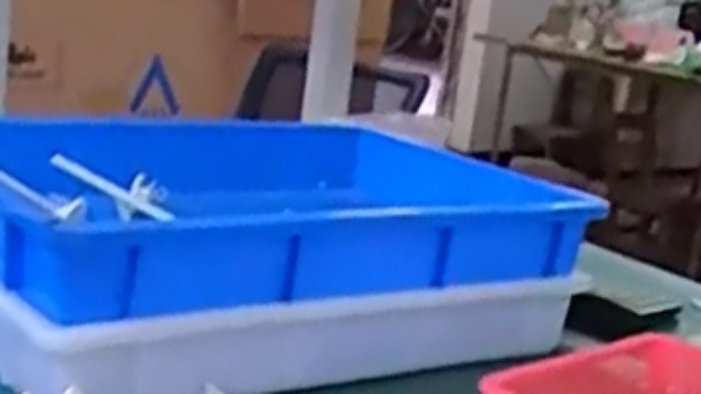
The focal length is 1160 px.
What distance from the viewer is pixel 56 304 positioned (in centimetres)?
82.9

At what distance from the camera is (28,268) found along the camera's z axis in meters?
0.811

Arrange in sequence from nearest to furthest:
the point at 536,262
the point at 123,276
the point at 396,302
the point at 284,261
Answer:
the point at 123,276, the point at 284,261, the point at 396,302, the point at 536,262

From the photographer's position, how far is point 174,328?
84.0 cm

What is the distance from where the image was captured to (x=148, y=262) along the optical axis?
79.1 cm

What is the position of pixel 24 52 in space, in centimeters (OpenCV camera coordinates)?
(-40.1, -17.8, 141.0)

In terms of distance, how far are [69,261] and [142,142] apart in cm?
40.7

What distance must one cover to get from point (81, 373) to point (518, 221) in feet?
1.361

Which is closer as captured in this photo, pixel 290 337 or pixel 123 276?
pixel 123 276

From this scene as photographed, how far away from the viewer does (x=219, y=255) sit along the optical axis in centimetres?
83.4

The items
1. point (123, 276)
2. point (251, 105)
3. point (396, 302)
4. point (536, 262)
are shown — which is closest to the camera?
point (123, 276)

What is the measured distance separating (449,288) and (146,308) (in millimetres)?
290

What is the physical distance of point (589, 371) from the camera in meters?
0.935

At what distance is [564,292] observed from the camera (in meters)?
1.099

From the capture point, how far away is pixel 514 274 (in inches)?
41.36

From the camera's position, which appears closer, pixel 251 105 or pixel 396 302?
pixel 396 302

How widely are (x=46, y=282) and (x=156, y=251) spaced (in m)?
0.095

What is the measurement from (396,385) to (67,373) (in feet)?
1.099

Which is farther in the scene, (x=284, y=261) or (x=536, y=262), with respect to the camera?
(x=536, y=262)

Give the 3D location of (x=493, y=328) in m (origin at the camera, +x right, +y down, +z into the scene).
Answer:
(0.131, 0.120, 1.069)

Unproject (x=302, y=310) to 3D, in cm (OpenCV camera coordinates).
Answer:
(-3.8, 9.0, 91.4)

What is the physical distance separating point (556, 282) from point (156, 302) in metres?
0.424

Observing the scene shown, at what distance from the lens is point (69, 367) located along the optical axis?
2.650 feet
